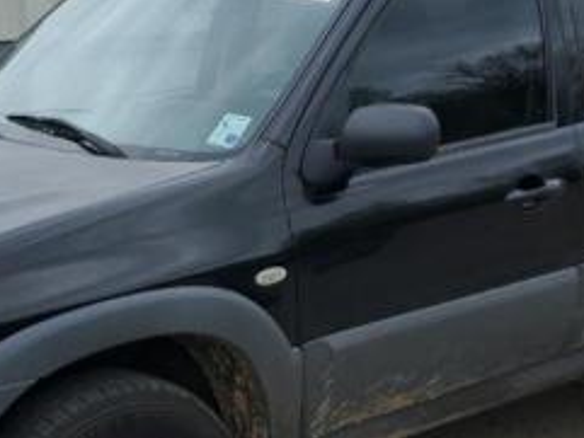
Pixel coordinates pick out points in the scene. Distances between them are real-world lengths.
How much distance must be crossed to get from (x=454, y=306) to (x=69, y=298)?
129cm

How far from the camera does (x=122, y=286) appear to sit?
9.85 feet

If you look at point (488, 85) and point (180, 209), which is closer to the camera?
point (180, 209)

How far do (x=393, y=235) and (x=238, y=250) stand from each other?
0.53m

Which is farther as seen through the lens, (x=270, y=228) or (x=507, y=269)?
(x=507, y=269)

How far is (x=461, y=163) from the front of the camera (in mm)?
3762

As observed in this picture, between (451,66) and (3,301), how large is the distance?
5.33 feet

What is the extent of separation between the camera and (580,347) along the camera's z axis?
4.21 metres

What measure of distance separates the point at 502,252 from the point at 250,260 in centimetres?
95

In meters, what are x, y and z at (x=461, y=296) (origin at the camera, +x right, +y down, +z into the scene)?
(0.49, 0.23, 3.78)

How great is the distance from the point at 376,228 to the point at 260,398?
567mm

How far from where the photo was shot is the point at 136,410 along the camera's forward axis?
3.00 metres

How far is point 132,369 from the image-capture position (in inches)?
126

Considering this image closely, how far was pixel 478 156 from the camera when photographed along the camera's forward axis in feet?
12.5

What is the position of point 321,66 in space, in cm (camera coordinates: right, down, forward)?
(8, -41, 350)

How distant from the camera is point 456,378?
3.84m

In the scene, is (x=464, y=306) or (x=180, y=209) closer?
(x=180, y=209)

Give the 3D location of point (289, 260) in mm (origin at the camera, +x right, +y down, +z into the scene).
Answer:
(-7, 107, 3334)

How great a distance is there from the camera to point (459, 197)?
12.2 ft

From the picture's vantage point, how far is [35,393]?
9.66ft

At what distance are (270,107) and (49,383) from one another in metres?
0.97
